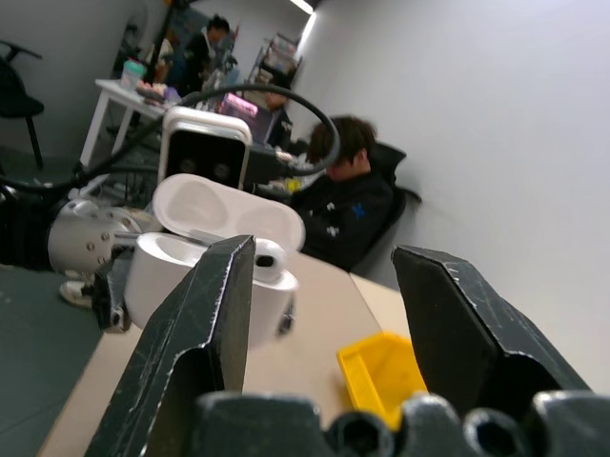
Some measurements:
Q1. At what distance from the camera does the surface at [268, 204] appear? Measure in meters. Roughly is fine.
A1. 0.19

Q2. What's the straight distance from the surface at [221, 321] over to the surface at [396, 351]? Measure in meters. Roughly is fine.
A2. 0.42

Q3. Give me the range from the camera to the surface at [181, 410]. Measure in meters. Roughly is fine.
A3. 0.06

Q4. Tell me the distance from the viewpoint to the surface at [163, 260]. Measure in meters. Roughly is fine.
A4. 0.13

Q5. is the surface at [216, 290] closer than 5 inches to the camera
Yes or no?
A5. yes

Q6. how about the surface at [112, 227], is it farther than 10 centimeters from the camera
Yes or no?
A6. yes

